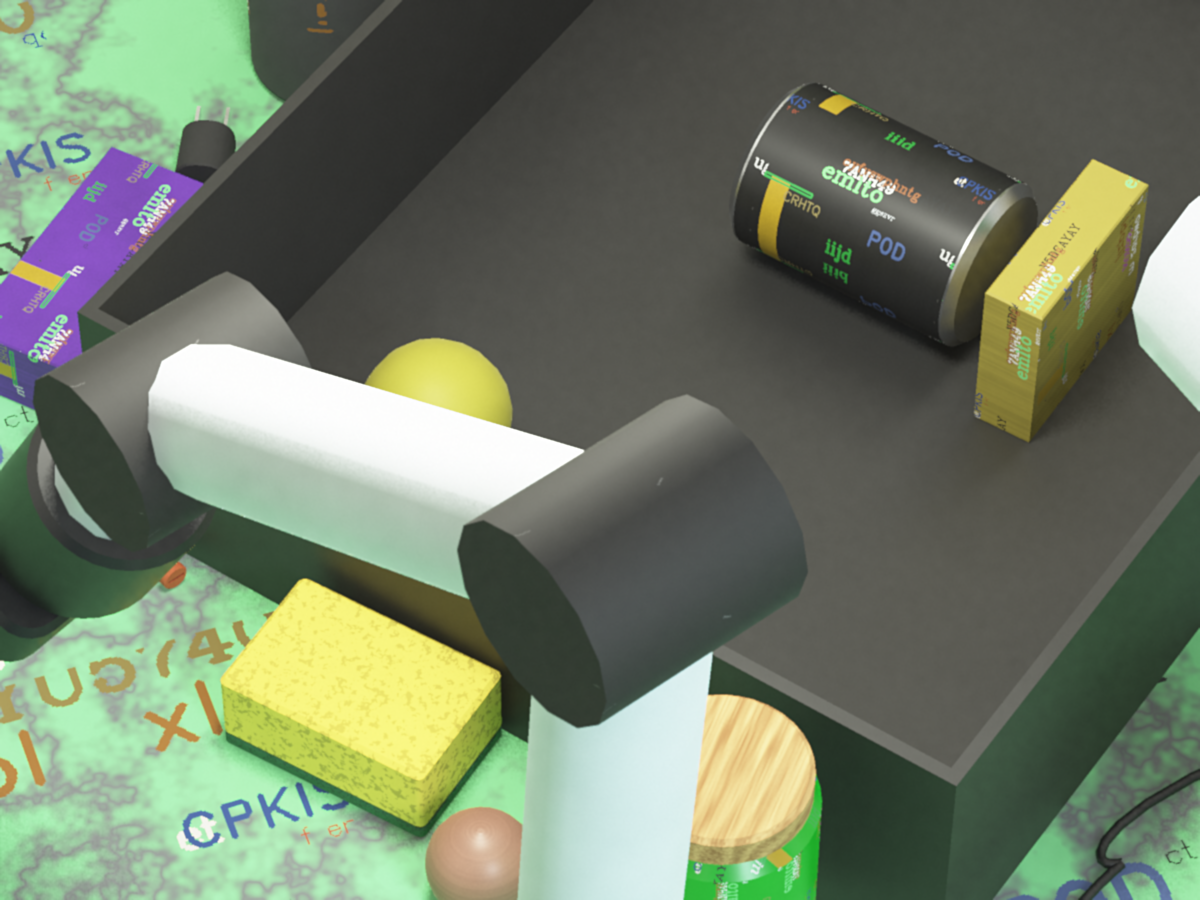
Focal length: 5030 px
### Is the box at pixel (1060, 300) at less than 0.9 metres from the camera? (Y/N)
N

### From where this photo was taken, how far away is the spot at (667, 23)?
2.21 metres

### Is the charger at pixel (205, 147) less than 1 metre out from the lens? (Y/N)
N

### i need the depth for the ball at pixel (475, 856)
1.88 metres

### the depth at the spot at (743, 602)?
1.34 metres

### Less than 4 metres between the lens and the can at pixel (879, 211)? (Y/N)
Y

